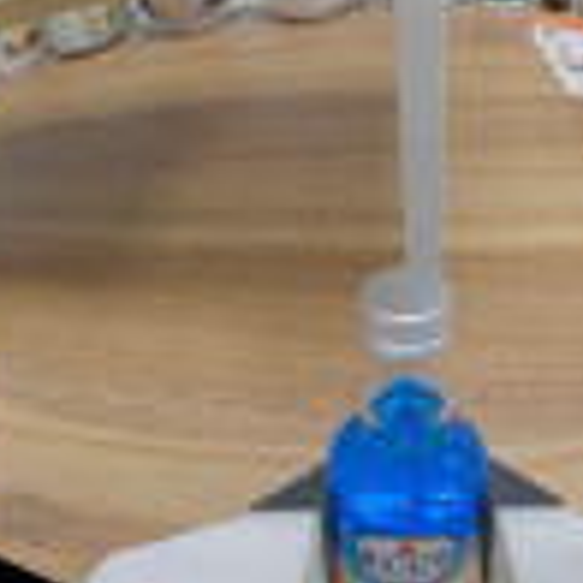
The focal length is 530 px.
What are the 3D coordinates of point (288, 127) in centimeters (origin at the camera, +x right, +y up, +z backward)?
(-0.4, 11.2, -34.8)

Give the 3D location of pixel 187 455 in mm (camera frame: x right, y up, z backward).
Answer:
(-42, -64, -194)

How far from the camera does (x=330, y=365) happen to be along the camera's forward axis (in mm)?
211

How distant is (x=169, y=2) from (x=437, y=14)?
475 mm

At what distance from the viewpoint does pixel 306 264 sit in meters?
0.253

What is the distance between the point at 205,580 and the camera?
78mm

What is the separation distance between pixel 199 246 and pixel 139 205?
0.065 m

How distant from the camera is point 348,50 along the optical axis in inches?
17.11

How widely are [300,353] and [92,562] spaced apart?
12.5cm

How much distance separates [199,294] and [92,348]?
0.197 ft

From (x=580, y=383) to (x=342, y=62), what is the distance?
34.1 cm

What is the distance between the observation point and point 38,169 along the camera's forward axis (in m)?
0.373

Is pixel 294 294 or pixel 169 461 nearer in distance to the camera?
pixel 169 461

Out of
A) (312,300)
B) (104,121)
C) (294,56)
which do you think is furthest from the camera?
(294,56)

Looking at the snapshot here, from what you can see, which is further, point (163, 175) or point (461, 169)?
point (163, 175)

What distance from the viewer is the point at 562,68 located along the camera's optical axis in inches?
14.24

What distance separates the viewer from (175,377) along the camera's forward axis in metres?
0.221

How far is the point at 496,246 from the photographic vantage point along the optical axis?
23.9 cm

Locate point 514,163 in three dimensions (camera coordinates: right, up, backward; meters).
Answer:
(0.132, 0.075, -0.283)

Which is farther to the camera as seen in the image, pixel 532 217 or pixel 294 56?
pixel 294 56

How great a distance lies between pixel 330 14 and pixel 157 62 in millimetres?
194

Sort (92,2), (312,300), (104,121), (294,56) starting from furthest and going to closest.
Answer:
1. (294,56)
2. (104,121)
3. (312,300)
4. (92,2)

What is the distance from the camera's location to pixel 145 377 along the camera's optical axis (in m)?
0.223
